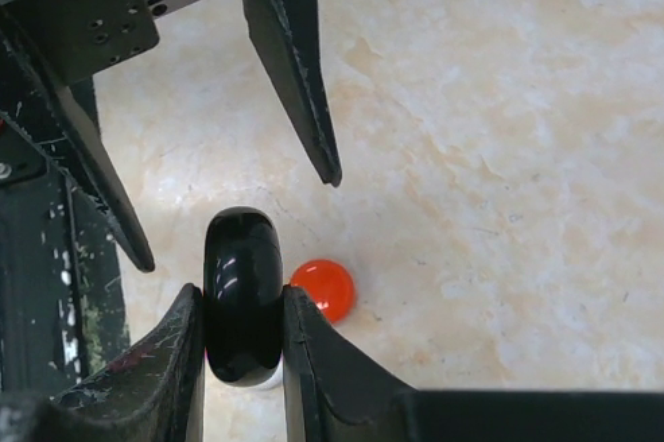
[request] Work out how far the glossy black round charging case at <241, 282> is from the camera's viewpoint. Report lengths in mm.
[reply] 127
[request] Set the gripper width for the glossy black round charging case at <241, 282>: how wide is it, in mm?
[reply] 19
